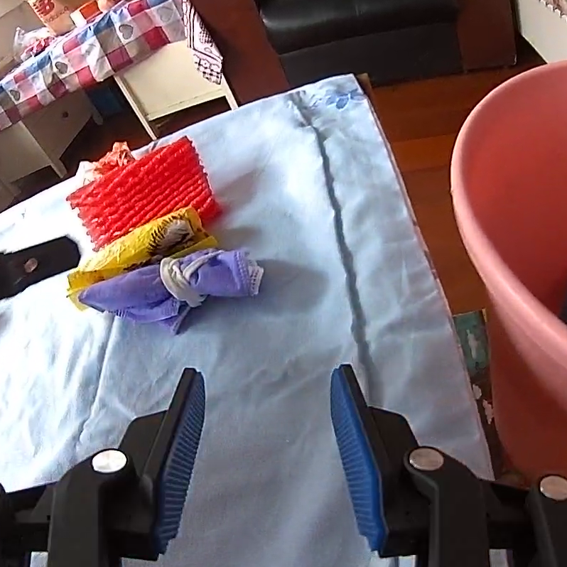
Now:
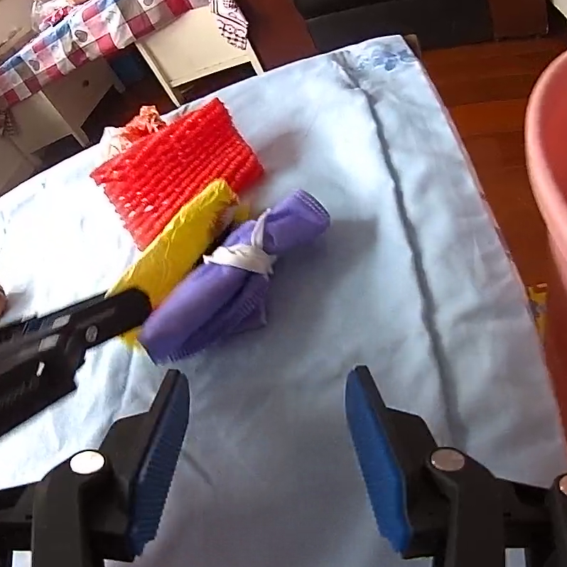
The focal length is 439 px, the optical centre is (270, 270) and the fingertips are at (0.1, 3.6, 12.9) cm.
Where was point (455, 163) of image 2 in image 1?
[391, 194]
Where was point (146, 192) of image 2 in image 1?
[116, 219]
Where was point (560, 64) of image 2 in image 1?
[495, 93]
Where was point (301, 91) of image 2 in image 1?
[260, 129]
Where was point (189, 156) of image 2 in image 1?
[156, 189]
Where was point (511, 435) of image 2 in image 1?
[429, 432]
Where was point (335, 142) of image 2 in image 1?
[288, 176]
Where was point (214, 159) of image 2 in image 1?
[179, 192]
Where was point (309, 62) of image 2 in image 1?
[269, 102]
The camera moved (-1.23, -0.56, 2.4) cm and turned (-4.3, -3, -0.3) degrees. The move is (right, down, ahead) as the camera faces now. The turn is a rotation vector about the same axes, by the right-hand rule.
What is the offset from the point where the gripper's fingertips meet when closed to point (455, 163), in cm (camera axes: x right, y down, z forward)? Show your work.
Same point in image 1: (391, 194)
Lens distortion: too large to triangulate
Depth by eye ≈ 18.8 cm
Right of the camera ≈ 8.6 cm
Down from the camera ≈ -5.0 cm
From the fingertips = (right, down, depth) - fingertips = (8.6, -5.0, 18.8) - (0.1, 3.6, 12.9) = (8.5, -8.6, 5.9) cm
If I closed now, would that point be between the fingertips? no
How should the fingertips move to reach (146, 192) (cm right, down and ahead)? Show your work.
Same point in image 1: (116, 219)
Lens distortion: small
Without the rotation = (116, 219) rotated by (4.3, 3, 0.3) degrees = (140, 186)
Parallax in x = 140 - 146 = -6 px, too small to triangulate
Depth by eye ≈ 24.3 cm
Right of the camera ≈ -7.1 cm
Down from the camera ≈ -4.5 cm
From the fingertips = (right, down, depth) - fingertips = (-7.1, -4.5, 24.3) - (0.1, 3.6, 12.9) = (-7.2, -8.1, 11.4) cm
If I closed now, would that point be between the fingertips? no
